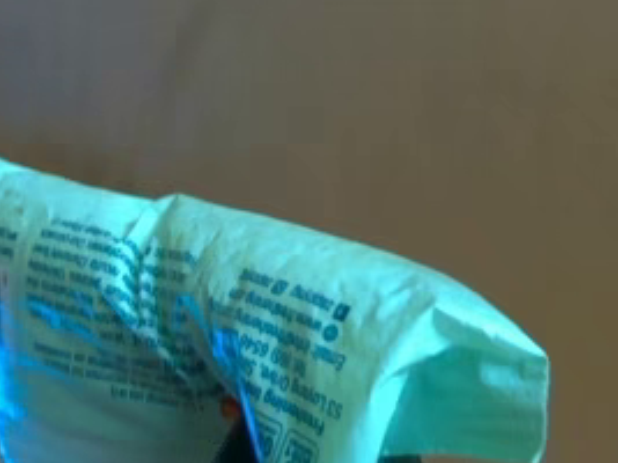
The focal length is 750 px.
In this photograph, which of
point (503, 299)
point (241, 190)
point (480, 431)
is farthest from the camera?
point (503, 299)

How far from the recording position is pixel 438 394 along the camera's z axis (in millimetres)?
92

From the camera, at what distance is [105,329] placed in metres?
0.097

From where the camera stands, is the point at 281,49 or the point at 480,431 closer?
the point at 480,431

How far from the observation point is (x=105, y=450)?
0.342 ft

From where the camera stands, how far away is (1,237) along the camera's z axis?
10.3cm

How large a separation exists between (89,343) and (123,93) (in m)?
0.175

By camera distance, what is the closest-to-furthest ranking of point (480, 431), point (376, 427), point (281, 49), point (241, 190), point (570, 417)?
point (376, 427)
point (480, 431)
point (281, 49)
point (241, 190)
point (570, 417)

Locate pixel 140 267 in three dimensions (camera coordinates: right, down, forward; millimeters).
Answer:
(-21, 4, 96)

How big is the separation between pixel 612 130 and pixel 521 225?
2.05 inches

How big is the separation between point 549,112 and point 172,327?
0.197 metres

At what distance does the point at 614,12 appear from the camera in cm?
22.7

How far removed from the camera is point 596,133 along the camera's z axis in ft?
0.853

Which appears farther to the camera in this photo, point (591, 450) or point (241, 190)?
point (591, 450)

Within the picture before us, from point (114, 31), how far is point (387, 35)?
8.9cm

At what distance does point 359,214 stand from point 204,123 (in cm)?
7.0

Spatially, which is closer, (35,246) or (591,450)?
(35,246)

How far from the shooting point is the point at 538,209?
0.938 feet

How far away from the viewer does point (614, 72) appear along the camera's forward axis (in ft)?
0.794

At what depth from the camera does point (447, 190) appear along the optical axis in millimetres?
282

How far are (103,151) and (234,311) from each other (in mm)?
206

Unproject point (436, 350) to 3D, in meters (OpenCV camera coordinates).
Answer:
(0.014, 0.013, 0.083)

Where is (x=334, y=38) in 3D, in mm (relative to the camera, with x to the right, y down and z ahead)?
(8, -63, 240)
